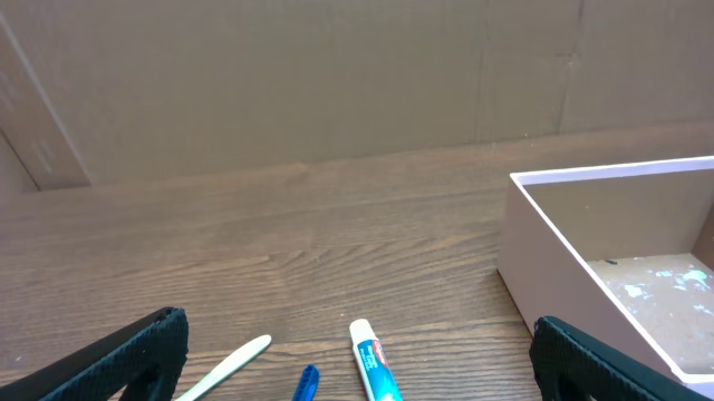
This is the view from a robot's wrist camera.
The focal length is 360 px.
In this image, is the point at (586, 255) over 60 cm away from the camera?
No
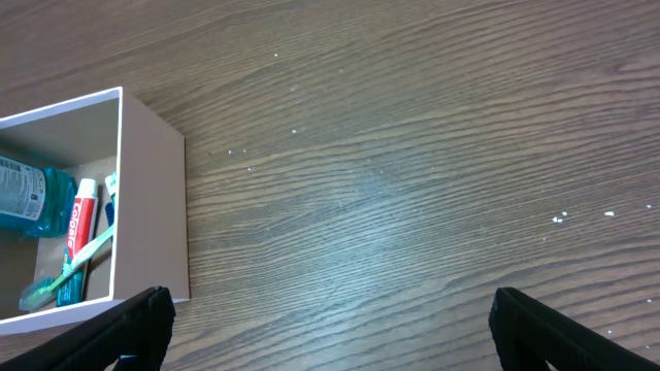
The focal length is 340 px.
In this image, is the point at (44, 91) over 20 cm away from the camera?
Yes
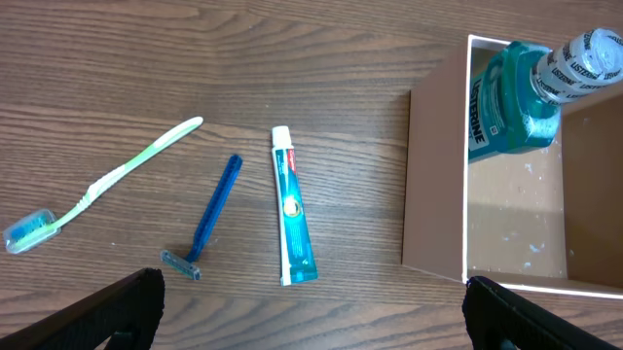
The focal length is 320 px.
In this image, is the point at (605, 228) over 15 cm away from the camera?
Yes
